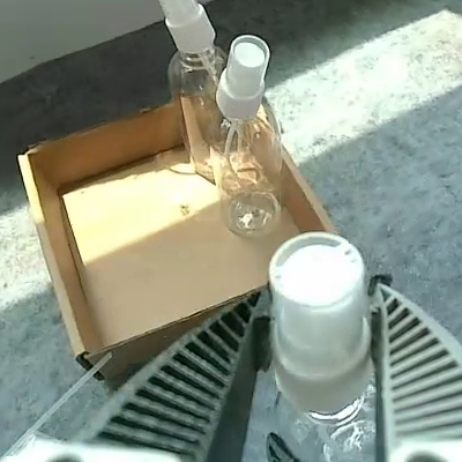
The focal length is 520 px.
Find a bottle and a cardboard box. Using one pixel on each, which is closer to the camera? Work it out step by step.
Bottle: at (245, 144), depth ≈ 28.6 cm
Cardboard box: at (143, 256), depth ≈ 33.5 cm
Comparison: 28.6 < 33.5
Closer: bottle
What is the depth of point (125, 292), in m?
0.321
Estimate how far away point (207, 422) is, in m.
0.090
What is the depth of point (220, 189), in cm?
32.8
